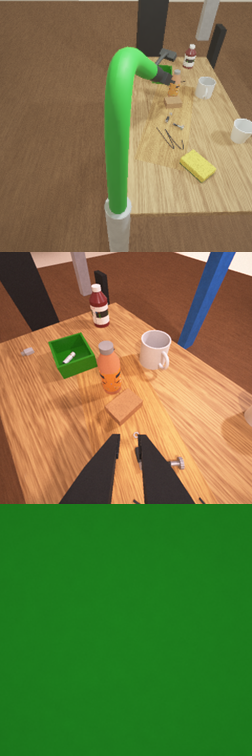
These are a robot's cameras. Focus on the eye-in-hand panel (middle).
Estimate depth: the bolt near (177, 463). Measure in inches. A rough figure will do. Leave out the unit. 11
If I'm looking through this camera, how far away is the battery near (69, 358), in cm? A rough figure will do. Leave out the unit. 46
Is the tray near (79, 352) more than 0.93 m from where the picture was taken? No
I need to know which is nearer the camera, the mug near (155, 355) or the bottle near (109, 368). bottle
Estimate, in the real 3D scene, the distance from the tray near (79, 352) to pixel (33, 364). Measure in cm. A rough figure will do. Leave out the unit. 15
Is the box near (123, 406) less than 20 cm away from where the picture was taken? No
